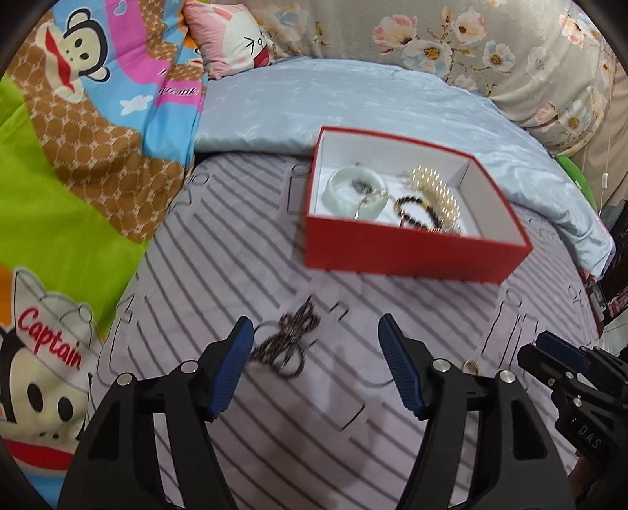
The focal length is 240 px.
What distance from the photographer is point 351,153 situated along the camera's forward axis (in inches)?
12.13

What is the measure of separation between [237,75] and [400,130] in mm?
585

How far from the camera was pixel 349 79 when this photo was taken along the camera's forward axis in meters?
0.601

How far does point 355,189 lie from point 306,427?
267 millimetres

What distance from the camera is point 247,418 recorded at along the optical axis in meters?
0.139

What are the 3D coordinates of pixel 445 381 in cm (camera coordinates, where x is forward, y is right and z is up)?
(6.3, 4.3, -4.2)

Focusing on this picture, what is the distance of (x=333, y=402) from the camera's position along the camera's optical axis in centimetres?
15.1

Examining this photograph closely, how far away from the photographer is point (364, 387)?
15.9 cm

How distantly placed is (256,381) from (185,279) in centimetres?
11.4

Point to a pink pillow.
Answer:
[232, 39]

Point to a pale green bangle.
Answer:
[355,190]

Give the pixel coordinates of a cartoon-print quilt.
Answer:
(79,156)

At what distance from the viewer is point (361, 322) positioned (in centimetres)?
19.2

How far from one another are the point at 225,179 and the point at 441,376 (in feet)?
1.044

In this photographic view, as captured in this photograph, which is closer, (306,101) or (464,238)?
(464,238)

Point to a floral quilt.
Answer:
(490, 47)

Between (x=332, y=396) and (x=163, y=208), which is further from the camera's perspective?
(x=163, y=208)

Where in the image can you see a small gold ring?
[471, 367]

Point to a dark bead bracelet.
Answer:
[415,212]

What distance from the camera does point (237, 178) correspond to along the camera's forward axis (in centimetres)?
30.1

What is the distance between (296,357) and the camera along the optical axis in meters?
0.171

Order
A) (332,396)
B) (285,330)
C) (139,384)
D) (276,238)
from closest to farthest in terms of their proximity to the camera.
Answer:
(139,384), (332,396), (285,330), (276,238)

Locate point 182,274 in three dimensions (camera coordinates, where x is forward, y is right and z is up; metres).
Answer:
(0.205, -0.125, -0.019)
